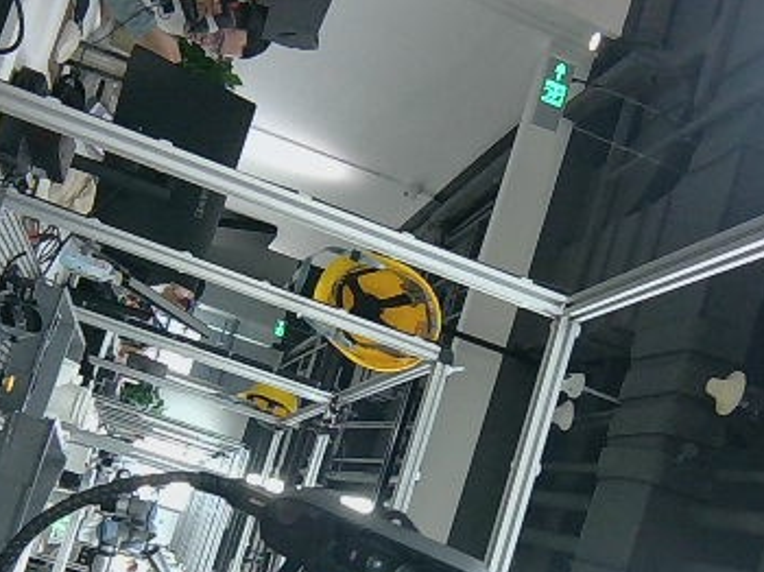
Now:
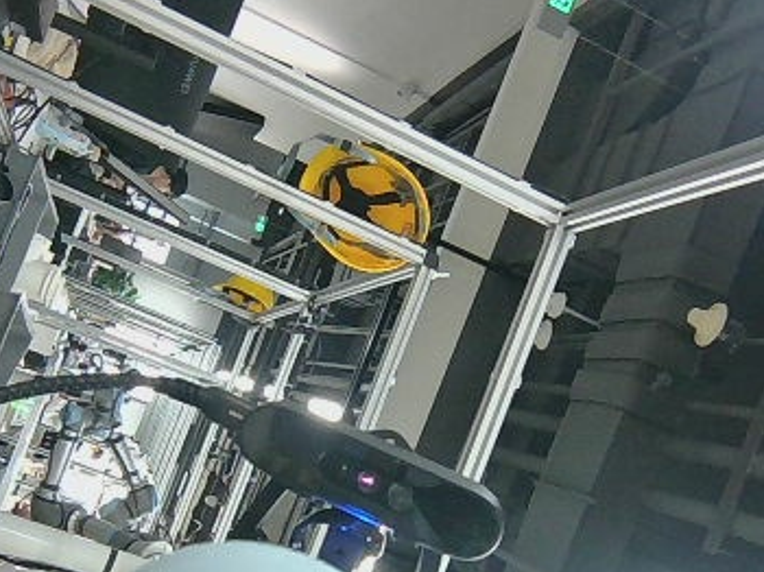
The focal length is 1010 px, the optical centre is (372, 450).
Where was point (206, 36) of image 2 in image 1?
[213, 169]
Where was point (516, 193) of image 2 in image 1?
[519, 290]
